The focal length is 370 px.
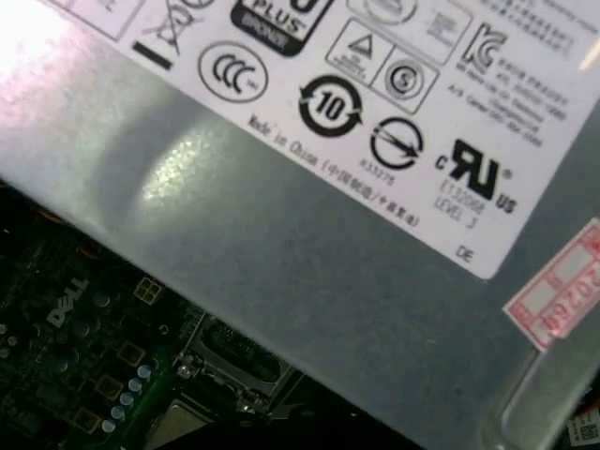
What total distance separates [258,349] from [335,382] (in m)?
0.15

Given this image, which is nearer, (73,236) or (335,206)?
(335,206)

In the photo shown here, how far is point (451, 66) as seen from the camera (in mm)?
41

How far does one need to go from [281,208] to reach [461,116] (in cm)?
2.2

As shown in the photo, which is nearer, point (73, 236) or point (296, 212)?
point (296, 212)

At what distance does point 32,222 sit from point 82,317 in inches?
1.97

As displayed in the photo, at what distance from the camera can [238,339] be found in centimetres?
18.1

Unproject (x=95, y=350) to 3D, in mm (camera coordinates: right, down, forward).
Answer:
(-99, 58, 177)

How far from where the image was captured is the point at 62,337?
17.7cm

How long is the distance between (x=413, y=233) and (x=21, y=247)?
0.20m

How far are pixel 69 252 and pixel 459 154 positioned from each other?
0.19 m

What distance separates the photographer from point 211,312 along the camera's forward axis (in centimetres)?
4.0

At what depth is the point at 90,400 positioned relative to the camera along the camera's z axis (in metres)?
0.17

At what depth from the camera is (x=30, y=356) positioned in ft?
0.58

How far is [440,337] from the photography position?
4.0 cm

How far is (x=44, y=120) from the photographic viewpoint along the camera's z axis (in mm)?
39

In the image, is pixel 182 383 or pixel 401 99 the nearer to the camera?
pixel 401 99

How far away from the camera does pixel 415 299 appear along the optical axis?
4.0 centimetres

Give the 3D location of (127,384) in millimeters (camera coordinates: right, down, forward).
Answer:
(-81, 73, 172)

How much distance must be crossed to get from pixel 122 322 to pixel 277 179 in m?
0.17

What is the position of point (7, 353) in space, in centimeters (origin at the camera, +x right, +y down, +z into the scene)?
(-13.5, 5.7, 16.9)
